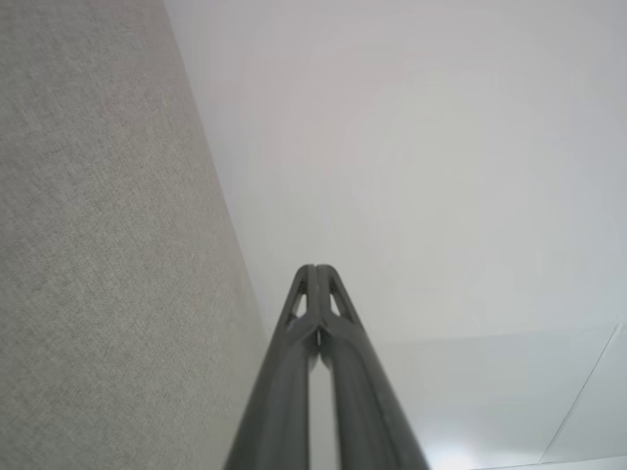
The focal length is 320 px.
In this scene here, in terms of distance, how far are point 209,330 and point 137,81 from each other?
0.229 meters

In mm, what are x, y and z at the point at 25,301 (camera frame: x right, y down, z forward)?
(-133, 31, 145)

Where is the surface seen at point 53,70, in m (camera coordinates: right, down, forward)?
(-0.142, -0.090, 0.168)

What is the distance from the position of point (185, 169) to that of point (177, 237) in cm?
7.3

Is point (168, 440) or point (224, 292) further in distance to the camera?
point (224, 292)

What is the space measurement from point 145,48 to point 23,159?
169mm

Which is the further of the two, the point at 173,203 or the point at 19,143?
the point at 173,203

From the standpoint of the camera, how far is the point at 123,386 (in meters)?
0.200

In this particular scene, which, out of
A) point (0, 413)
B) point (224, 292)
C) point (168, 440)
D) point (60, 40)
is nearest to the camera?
point (0, 413)

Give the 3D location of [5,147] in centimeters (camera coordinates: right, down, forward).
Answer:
(-14.0, -4.0, 14.1)

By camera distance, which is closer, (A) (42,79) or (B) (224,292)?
(A) (42,79)

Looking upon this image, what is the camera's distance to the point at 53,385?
156 mm

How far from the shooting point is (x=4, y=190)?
14.0cm

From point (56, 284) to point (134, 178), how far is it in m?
0.094

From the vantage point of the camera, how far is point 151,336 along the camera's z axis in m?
0.229

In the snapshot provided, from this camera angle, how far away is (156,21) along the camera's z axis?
11.60 inches

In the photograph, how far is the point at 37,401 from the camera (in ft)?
0.485

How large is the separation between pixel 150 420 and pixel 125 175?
170mm

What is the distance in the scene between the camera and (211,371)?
1.036 feet

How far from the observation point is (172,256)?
0.871ft

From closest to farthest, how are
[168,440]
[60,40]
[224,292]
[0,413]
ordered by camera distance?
[0,413]
[60,40]
[168,440]
[224,292]

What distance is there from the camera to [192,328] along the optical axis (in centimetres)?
28.6

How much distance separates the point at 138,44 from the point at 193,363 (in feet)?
0.890
